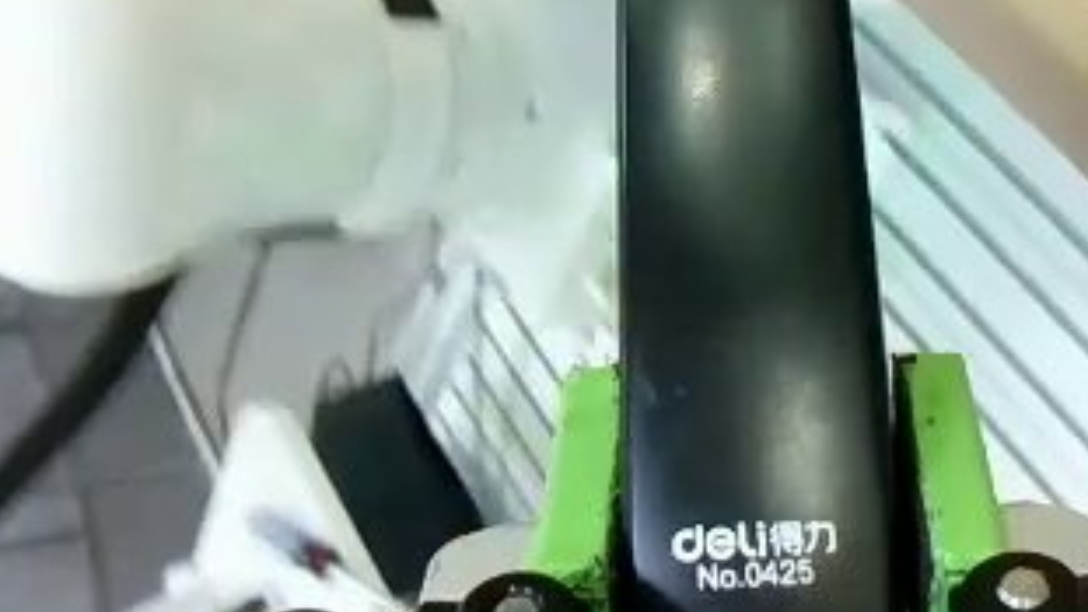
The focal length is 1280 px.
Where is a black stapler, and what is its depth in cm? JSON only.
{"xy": [725, 138], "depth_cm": 13.8}
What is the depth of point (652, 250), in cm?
13.6
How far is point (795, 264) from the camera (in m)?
0.133
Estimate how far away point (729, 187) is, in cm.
13.6
